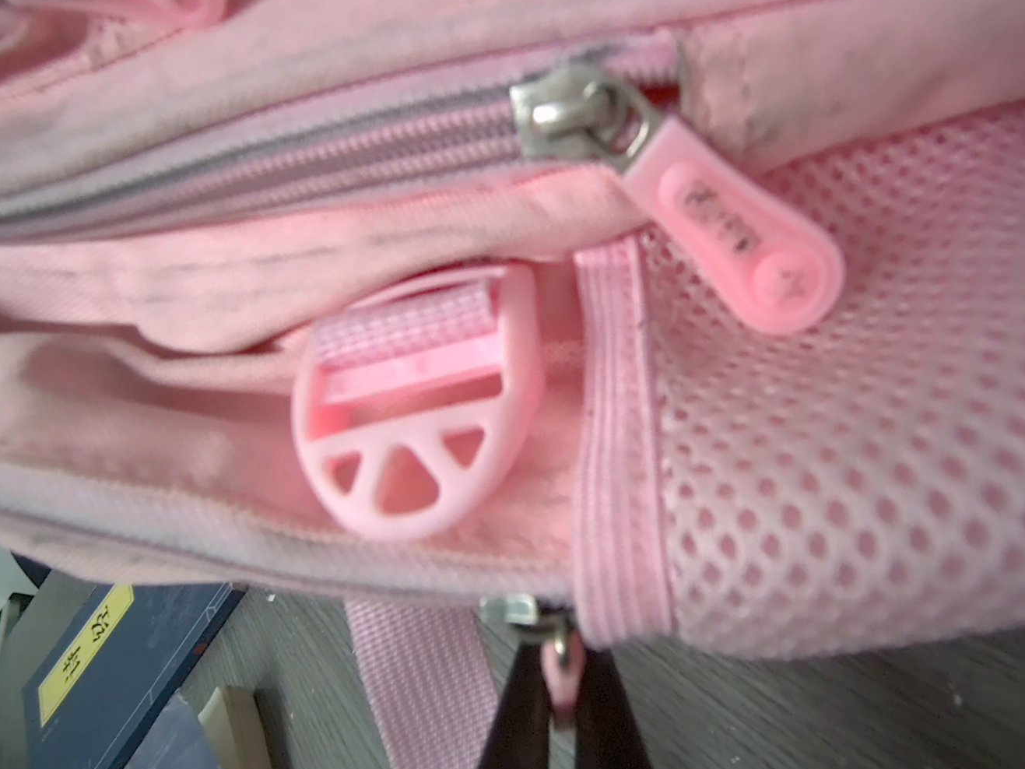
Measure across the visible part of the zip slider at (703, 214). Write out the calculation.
Physical size ≈ 4.2 cm
Edge pixels: (529, 82), (828, 310)
Size in pixels = √((828 - 529)² + (310 - 82)²) = 376 px
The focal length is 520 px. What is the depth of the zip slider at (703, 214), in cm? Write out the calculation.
Depth = focal length · physical size / size in pixels = 520 · 4.2 / 376 = 5.8 cm
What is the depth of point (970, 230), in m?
0.06
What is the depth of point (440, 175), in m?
0.07
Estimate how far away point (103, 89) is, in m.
0.08
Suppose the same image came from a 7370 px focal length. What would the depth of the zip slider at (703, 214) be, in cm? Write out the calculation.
Depth = focal length · physical size / size in pixels = 7370 · 4.2 / 376 = 82.3 cm
